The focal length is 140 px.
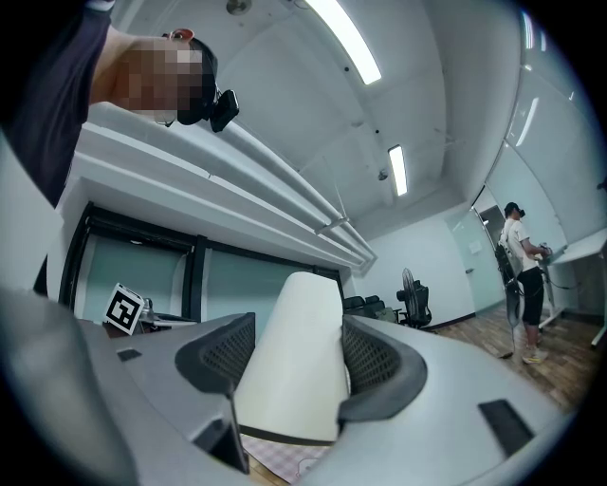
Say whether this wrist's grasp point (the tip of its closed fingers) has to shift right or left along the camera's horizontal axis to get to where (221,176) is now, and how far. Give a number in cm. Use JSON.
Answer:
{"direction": "left", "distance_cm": 49.8}

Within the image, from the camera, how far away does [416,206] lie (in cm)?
284.9

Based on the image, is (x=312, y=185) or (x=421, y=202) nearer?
(x=312, y=185)

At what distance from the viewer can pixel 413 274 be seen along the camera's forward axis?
8.544 ft

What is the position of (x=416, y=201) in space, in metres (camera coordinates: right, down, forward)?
(2.801, -1.041, 2.861)

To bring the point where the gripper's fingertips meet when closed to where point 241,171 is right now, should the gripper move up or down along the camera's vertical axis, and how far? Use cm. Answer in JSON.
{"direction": "up", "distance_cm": 51.7}

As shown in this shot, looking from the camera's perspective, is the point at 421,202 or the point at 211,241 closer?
the point at 211,241

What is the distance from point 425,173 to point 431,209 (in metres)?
0.844

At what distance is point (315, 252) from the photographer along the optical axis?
1845 mm

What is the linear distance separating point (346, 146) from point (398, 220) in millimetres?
2241

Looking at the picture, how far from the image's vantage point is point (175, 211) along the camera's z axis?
71.1cm

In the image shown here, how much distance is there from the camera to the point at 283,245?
140.6 centimetres

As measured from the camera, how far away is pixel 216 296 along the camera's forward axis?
1045 millimetres

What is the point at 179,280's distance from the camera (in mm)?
830

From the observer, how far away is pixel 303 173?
219.5 centimetres

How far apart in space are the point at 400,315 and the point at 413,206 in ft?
8.330

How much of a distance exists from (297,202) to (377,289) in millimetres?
2932

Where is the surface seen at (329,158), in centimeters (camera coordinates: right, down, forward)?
(44.1, -138.4, 206.5)

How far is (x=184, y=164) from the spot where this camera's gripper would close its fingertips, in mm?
1107

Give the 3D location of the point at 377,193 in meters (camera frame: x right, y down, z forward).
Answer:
(1.751, -1.182, 2.969)

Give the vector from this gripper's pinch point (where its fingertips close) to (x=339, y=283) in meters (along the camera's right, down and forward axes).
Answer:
(0.726, 0.706, 2.570)

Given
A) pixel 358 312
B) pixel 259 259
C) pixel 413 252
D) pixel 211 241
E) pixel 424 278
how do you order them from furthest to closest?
pixel 413 252 > pixel 424 278 > pixel 358 312 > pixel 259 259 > pixel 211 241

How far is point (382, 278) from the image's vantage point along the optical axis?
302.3 cm

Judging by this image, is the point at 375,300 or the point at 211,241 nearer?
the point at 211,241

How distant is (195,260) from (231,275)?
0.380 meters

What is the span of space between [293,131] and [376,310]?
3.338m

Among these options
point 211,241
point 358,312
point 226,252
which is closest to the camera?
point 211,241
